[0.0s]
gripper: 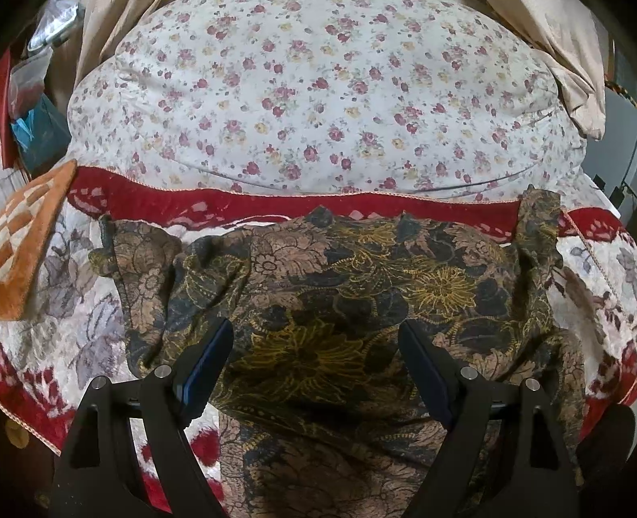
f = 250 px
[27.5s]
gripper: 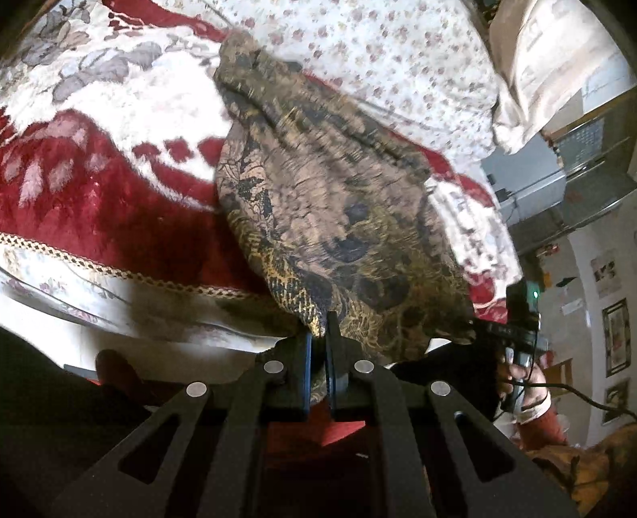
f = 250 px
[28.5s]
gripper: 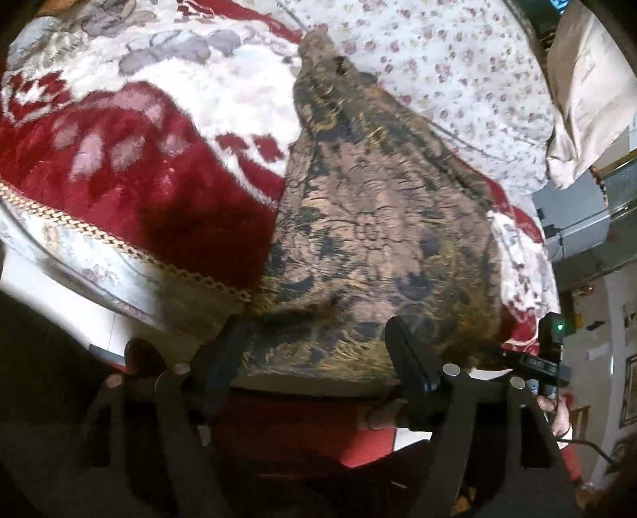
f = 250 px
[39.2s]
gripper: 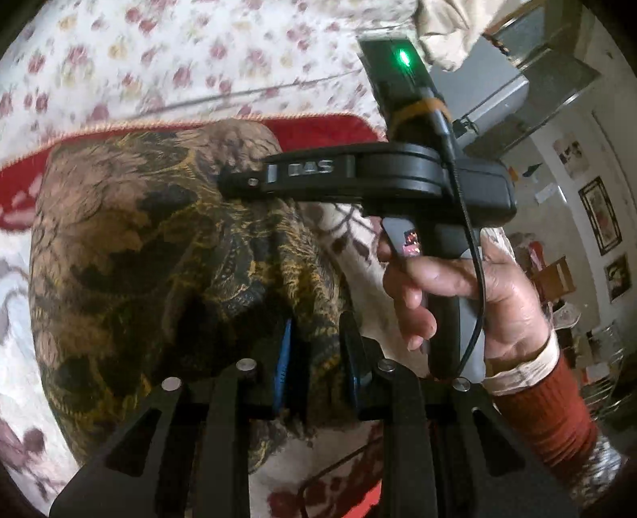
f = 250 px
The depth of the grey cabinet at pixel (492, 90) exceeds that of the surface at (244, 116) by thirty-two centimetres.
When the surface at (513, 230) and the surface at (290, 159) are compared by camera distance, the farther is the surface at (513, 230).
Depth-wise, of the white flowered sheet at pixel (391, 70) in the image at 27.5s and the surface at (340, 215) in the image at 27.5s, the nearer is the surface at (340, 215) in the image at 27.5s.
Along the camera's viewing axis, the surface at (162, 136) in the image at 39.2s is sixteen centimetres out.
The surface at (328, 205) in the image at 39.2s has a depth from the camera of thirty-one centimetres.
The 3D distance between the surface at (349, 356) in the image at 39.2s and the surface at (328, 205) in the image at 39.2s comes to twenty-five centimetres.
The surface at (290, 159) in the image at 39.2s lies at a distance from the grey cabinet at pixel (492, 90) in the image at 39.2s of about one hundred ten centimetres.
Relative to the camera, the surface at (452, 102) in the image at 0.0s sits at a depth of forty-one centimetres.
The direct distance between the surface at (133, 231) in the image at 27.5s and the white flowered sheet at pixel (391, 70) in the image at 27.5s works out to sixty-nine centimetres.
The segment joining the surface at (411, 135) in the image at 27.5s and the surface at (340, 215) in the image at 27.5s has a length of sixty centimetres.
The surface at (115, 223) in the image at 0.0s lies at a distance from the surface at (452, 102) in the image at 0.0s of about sixty-three centimetres.
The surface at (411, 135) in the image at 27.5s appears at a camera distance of sixty-five centimetres.
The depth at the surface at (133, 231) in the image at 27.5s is thirteen centimetres.
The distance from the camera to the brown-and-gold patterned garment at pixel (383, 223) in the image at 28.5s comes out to twenty centimetres.
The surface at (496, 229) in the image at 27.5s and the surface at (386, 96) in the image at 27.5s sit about fifty-one centimetres from each other.
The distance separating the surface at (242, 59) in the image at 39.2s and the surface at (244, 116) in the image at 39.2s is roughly nine centimetres.
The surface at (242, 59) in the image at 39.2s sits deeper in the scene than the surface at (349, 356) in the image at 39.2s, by seventeen centimetres.
